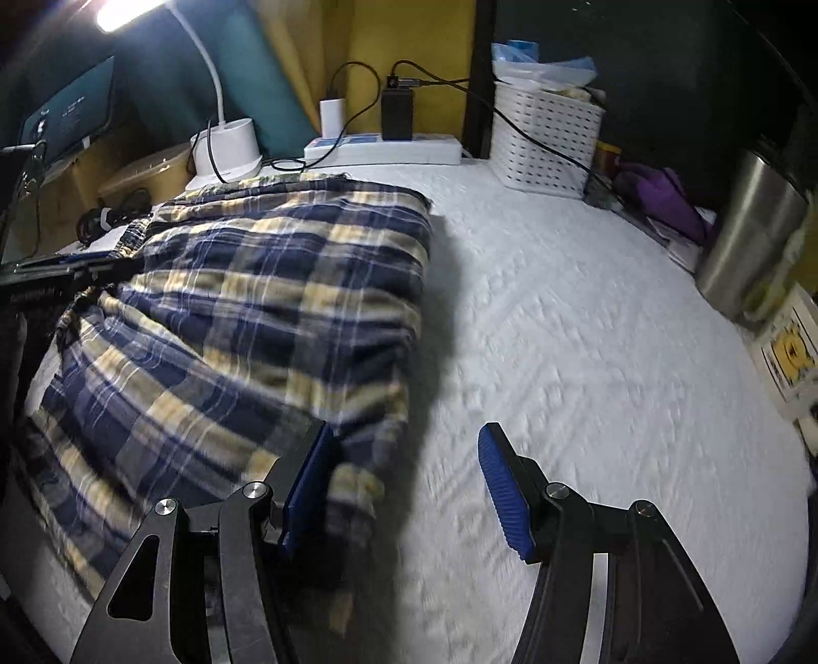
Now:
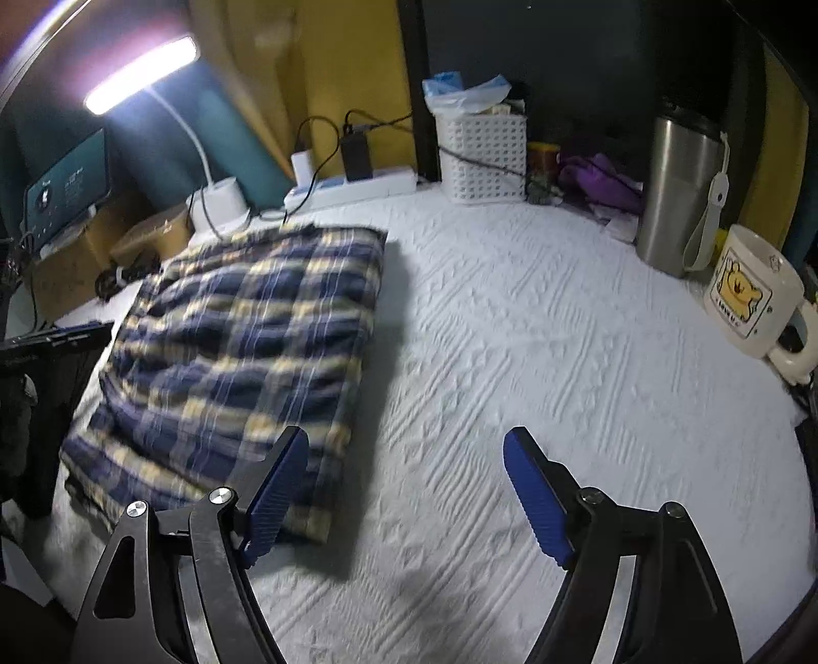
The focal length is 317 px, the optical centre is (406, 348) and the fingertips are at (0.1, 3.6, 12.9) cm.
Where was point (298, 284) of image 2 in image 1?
[316, 255]
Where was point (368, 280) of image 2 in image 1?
[416, 260]
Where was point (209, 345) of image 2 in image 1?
[195, 324]
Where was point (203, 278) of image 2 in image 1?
[194, 231]
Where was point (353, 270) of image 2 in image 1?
[396, 244]
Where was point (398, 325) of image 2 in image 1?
[446, 329]
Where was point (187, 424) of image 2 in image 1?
[155, 428]
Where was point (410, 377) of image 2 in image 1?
[467, 409]
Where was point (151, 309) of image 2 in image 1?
[133, 260]
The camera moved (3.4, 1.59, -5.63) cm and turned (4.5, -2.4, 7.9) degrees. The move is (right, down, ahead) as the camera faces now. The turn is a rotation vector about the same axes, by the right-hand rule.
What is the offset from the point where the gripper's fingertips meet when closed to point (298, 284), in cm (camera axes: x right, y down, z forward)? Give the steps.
Match in image 1: (316, 255)
Lens distortion: too large to triangulate
Depth ≈ 20.7 cm
Right of the camera ≈ -7.5 cm
Down from the camera ≈ -4.4 cm
Offset = (right, down, depth) − fingertips = (-7.5, -4.4, 20.7) − (0.1, 3.6, 12.9) = (-7.6, -8.0, 7.8) cm
Between the fingers? no
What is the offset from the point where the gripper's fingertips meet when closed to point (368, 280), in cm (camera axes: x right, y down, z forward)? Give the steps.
Match in image 1: (416, 260)
Lens distortion: small
Corrected for the turn = (416, 260) rotated by (-4.5, 2.4, -7.9) degrees = (419, 285)
Disparity in x = 419 − 368 = 51 px
Pixels from centre = 419 − 406 = 13 px
Depth = (focal length × move right − pixels from centre × move ahead) ÷ disparity = (317 × 3.4 − 13 × (-5.63)) ÷ 51 = (1077.8 − (-73.19)) ÷ 51 = 1150.99 ÷ 51 = 22.6 cm
Right of the camera ≈ -2.8 cm
Down from the camera ≈ -5.0 cm
Offset = (right, down, depth) − fingertips = (-2.8, -5.0, 22.6) − (0.1, 3.6, 12.9) = (-2.9, -8.6, 9.7) cm
Between the fingers? no
